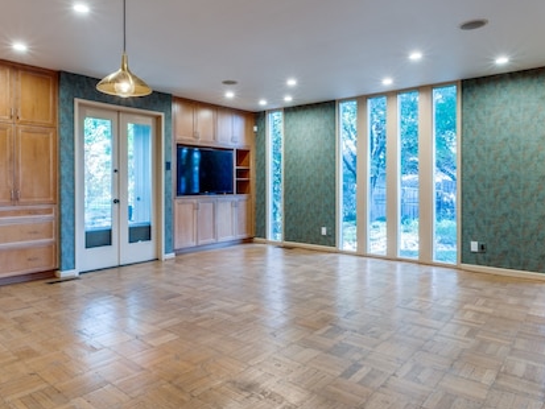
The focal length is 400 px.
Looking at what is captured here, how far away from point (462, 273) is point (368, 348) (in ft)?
9.78

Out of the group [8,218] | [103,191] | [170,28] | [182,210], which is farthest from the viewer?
[182,210]

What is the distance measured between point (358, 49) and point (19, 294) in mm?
4365

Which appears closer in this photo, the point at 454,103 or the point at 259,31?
the point at 259,31

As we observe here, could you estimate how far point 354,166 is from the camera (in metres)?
6.52

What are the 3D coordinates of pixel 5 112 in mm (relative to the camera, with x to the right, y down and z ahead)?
(-3013, -1037, 4209)

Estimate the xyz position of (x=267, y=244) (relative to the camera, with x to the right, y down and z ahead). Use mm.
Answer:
(-124, 741, 7459)

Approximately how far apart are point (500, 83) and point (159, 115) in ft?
15.2

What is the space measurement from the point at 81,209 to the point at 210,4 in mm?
3211

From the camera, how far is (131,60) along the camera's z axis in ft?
13.9

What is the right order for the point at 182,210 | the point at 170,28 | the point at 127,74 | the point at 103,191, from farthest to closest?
the point at 182,210 > the point at 103,191 > the point at 170,28 > the point at 127,74

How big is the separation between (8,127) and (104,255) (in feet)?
6.58

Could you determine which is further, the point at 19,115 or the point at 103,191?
the point at 103,191

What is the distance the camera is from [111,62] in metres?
4.34

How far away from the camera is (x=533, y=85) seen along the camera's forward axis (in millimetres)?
4938

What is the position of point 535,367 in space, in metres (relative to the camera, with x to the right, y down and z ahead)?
(1.63, 1.01, 2.66)

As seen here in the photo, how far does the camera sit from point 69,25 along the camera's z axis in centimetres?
326

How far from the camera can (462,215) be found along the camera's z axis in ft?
18.1

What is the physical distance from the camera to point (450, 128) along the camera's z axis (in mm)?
5598

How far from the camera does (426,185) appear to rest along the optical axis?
5.78 metres

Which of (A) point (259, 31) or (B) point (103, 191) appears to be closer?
(A) point (259, 31)

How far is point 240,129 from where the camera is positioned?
7.48 meters

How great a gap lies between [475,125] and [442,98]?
0.61 metres
